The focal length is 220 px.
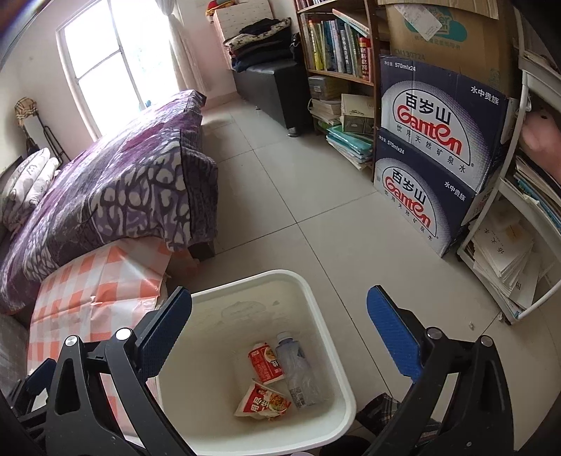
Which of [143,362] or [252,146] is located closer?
[143,362]

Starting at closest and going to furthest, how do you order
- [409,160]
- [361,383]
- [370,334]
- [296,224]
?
[361,383] → [370,334] → [409,160] → [296,224]

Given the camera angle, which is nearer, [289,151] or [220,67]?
[289,151]

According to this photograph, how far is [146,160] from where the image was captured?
0.413 meters

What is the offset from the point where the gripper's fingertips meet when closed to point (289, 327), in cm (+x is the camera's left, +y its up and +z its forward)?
(-1.5, -15.5, 26.5)

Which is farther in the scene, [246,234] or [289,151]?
[289,151]

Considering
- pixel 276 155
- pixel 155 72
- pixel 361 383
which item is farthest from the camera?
pixel 155 72

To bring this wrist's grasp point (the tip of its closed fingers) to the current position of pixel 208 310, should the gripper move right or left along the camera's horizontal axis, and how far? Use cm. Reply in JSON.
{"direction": "left", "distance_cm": 10.6}

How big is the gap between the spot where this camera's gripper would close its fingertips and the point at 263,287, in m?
0.158

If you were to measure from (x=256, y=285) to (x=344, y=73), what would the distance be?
817mm

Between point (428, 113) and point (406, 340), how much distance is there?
0.516 m

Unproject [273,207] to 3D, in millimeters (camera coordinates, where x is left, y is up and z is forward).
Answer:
(24, 75, 745)

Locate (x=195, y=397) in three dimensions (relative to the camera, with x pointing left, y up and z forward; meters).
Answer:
(0.127, -0.250, 0.230)

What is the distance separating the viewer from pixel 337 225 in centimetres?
64.4

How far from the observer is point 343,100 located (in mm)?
674

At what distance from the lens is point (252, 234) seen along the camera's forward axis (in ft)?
2.235

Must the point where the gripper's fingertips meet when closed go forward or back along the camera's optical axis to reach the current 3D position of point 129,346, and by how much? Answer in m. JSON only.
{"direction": "back", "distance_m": 0.073}

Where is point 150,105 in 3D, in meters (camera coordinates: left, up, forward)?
(1.474, 1.398, 1.818)

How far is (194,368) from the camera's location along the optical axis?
0.273m

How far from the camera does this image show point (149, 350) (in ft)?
0.198

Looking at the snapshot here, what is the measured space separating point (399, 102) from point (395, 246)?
39.8cm

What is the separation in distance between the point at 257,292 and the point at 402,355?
0.779ft

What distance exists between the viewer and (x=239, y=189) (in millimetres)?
852

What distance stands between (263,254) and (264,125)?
99.5cm

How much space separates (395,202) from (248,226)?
494 millimetres

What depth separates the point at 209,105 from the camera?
6.421ft

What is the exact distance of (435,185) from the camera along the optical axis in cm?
42.5
